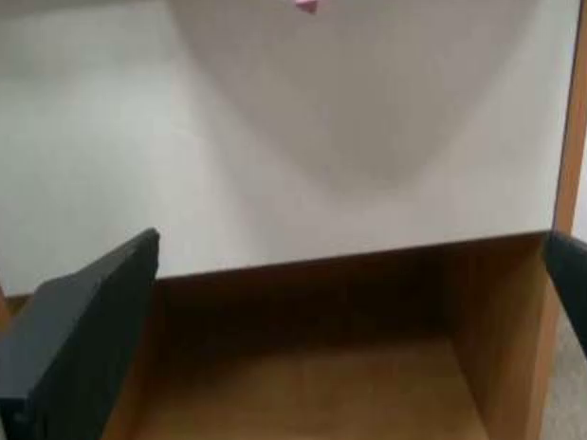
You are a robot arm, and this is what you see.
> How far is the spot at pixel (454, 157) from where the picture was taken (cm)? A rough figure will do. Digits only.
27
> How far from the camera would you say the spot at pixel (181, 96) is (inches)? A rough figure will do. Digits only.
10
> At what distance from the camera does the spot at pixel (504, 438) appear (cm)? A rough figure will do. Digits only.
40
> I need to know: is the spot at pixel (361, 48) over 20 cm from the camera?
Yes
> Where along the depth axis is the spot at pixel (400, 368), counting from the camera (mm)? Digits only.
522
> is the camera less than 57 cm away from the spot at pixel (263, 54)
Yes
